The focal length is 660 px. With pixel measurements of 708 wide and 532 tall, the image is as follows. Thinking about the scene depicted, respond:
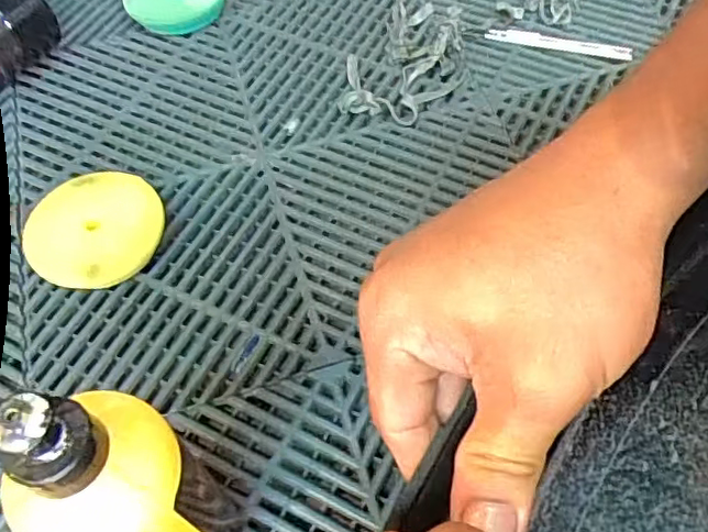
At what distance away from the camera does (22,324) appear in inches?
18.54

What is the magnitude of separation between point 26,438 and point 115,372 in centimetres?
26.0

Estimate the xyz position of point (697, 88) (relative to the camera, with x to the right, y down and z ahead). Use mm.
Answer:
(95, -49, 182)

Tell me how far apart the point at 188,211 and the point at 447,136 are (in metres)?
0.222

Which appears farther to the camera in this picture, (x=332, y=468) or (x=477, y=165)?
(x=477, y=165)

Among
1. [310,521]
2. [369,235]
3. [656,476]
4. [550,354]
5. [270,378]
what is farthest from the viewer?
[369,235]

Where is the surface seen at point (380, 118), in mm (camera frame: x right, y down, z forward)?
(23, -126, 560)

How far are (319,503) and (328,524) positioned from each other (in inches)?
0.52

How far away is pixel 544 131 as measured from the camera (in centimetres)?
55.3

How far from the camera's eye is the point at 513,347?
0.181m

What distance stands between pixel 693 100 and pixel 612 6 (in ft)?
1.688

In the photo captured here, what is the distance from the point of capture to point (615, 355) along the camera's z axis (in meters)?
0.179

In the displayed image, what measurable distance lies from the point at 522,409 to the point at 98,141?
19.30 inches

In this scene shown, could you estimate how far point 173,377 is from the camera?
44.7 centimetres

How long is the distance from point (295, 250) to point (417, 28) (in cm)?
26.4

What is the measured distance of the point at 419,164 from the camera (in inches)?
21.08

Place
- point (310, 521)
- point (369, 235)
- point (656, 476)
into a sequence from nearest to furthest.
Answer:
point (656, 476)
point (310, 521)
point (369, 235)

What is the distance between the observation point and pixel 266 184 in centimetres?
53.3

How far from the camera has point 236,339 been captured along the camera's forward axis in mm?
458

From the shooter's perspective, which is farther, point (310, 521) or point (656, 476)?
point (310, 521)

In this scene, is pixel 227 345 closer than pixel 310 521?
No

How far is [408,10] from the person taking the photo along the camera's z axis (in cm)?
63.1

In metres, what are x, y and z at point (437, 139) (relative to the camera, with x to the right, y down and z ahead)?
(0.069, -0.106, 0.549)
